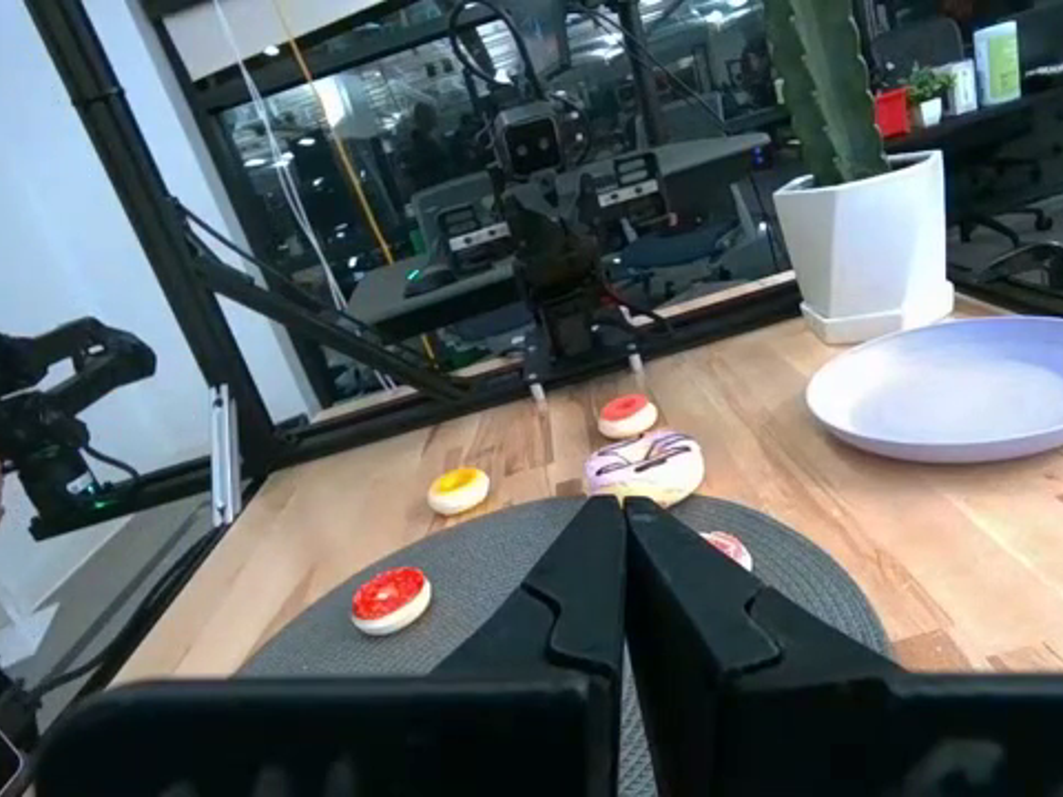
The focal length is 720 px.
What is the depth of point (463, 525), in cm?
52.9
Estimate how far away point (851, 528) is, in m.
0.398
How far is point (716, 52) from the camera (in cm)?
337.2
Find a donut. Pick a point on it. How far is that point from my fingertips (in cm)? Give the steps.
Where the fingertips would meet: pixel (630, 524), depth: about 10.9 cm
Donut: pixel (393, 596), depth: about 43.1 cm
Forward = object depth - fingertip depth = 43.1 - 10.9 = 32.2 cm
Right of the fingertips: about -11.0 cm
Down from the fingertips: about 9.8 cm
Total distance = sqrt(forward^2 + right^2 + down^2) = sqrt(32.2^2 + (-11.0)^2 + 9.8^2) = 35.4 cm
